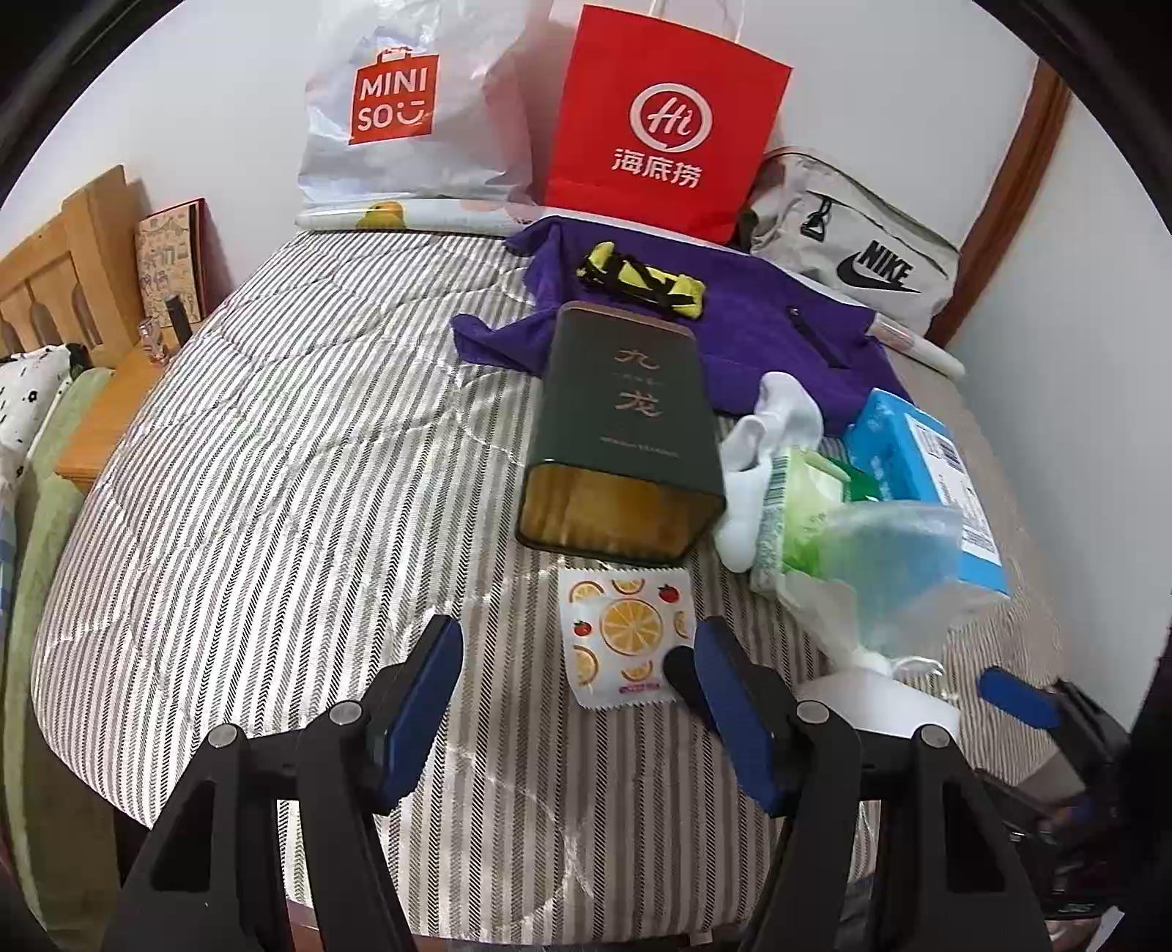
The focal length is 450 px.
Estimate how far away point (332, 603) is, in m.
0.173
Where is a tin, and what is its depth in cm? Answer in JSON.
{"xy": [623, 433], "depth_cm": 17.1}
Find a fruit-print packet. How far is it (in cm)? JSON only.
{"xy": [627, 634], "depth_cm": 19.3}
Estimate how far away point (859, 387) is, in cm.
35.7
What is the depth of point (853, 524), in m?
0.193
